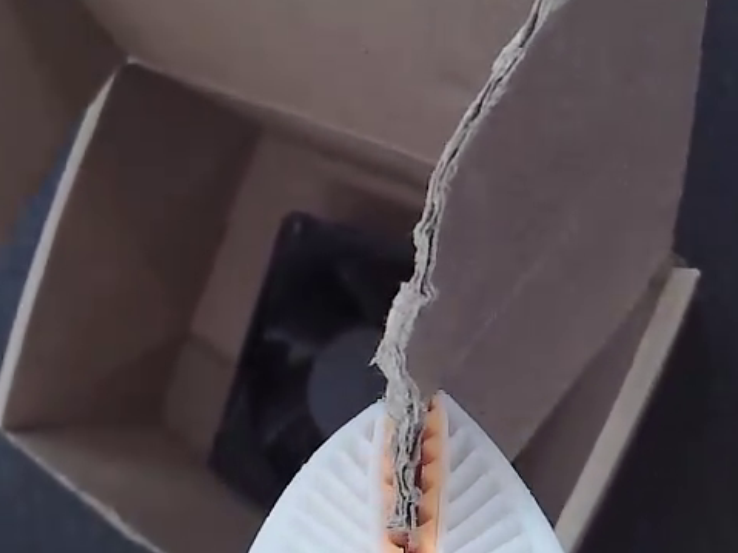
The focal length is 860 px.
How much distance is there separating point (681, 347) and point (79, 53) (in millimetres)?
202

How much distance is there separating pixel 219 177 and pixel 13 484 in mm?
186

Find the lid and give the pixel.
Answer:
(572, 194)

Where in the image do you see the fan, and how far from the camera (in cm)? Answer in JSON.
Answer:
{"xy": [307, 382], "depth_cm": 26.4}

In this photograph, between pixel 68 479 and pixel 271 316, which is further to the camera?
pixel 271 316

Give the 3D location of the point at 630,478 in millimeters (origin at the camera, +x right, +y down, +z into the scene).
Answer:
(84, 65, 257)

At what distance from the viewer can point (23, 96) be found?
7.88 inches

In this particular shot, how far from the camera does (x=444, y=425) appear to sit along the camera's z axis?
13.2cm

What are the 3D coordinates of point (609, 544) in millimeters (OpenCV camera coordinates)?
(78, 88, 257)

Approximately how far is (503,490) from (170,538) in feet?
0.42

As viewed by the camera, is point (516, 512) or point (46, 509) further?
point (46, 509)

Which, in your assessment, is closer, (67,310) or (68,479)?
(68,479)

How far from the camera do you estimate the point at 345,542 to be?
0.381ft

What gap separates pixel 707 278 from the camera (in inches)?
9.96

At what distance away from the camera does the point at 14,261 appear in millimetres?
365

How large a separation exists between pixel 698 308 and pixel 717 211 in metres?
0.03

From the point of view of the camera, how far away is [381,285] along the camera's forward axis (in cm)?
26.1

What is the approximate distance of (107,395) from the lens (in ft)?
0.92

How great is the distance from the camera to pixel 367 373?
25.6 cm
